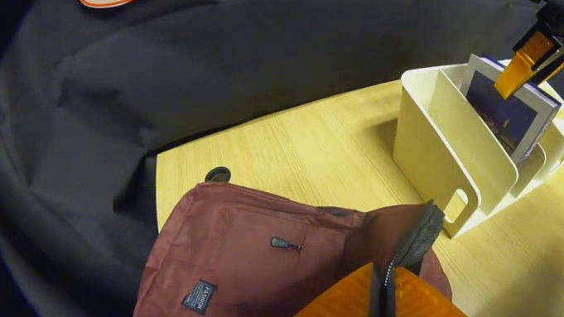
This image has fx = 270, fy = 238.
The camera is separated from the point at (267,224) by 32.3 centimeters.
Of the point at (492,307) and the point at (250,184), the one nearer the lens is the point at (492,307).
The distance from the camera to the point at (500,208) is 33.3 centimeters.
